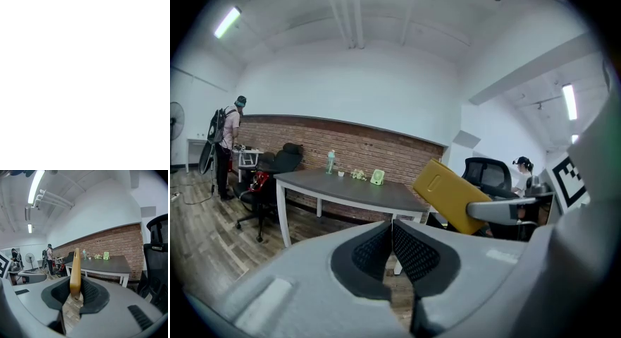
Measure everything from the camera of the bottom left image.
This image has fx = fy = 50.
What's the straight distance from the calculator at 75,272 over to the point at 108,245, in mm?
Roughly 1369 millimetres.
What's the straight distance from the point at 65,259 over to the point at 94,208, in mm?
Roughly 2412 millimetres.
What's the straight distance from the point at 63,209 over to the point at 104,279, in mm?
Roughly 3401 millimetres.
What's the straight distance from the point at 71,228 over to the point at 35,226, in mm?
Roughly 3062 millimetres.
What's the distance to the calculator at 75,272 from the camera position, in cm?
I'd estimate 9.4 centimetres.
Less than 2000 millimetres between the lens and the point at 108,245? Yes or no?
yes
